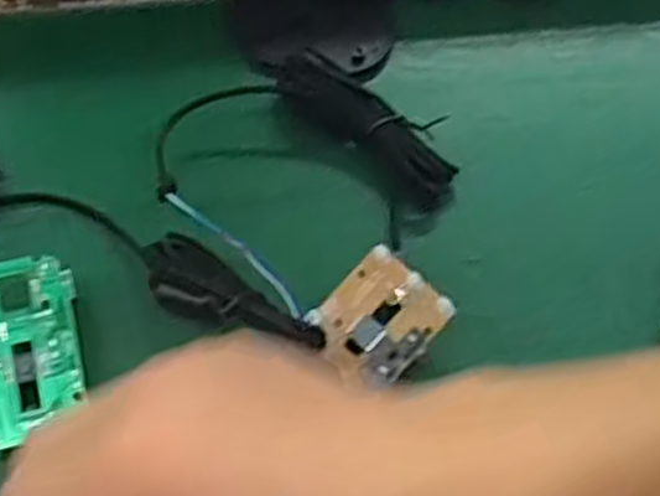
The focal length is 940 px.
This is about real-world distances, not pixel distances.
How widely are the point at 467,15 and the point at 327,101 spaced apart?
101 millimetres

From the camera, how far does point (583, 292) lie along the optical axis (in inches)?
16.31

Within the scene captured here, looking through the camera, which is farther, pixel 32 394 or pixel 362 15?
pixel 362 15

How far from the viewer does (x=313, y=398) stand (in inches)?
10.78

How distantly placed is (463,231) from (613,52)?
13.6 cm

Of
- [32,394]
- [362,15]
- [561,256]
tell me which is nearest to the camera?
[32,394]

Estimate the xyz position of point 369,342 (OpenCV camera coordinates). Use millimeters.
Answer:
(16, 39, 388)

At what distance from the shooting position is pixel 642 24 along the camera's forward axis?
492mm

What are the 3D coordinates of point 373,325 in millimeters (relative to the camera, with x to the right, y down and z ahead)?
(18, 32, 391)

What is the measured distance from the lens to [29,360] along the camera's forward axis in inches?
15.25

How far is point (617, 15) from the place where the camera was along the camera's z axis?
494mm

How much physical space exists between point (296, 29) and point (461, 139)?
99mm

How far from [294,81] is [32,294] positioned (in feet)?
0.51

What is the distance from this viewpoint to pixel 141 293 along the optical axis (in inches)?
16.57

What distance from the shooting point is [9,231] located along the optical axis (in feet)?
1.44

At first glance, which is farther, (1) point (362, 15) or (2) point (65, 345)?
(1) point (362, 15)

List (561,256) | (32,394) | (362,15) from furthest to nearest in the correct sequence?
(362,15) > (561,256) > (32,394)

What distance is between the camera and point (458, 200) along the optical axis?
17.26 inches

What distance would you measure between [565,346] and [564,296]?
0.02m

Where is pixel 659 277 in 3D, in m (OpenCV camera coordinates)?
(0.146, 0.013, 0.417)

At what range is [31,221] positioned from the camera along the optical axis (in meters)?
0.44

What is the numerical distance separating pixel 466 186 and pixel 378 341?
0.10m

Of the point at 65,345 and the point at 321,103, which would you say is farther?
the point at 321,103
